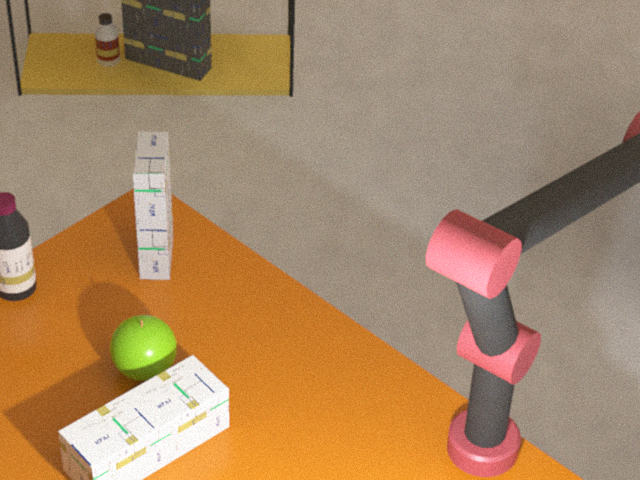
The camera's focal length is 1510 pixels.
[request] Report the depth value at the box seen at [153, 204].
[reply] 1.92 meters.
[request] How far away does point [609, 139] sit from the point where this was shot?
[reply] 3.26 meters.
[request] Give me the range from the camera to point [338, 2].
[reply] 3.62 meters.
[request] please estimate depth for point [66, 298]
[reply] 1.98 meters.
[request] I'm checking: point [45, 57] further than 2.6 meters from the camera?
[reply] Yes.
